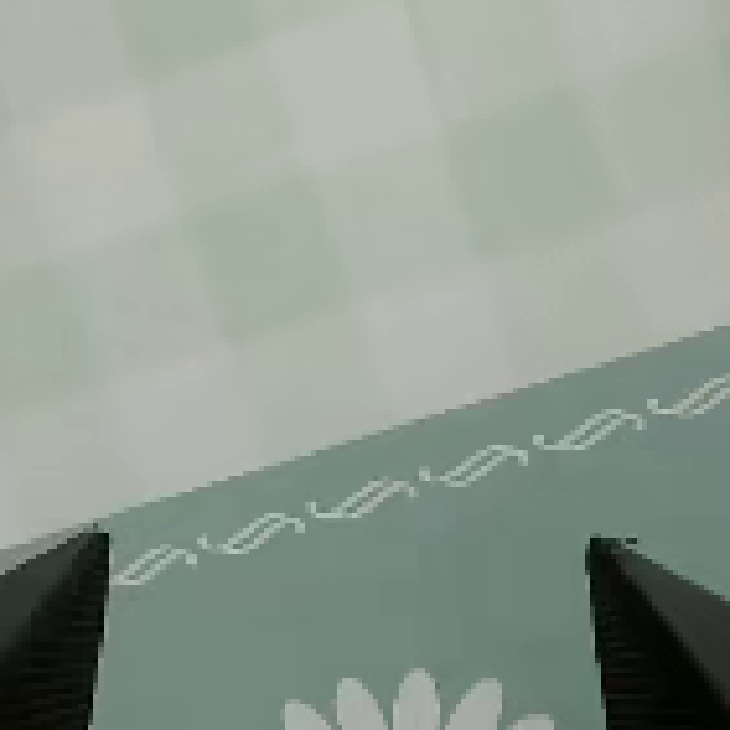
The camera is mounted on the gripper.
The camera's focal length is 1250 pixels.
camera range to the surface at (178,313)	14 inches
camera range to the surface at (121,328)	15 inches
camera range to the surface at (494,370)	14 inches
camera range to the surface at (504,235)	14 inches
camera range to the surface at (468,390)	14 inches
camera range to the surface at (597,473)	15 inches
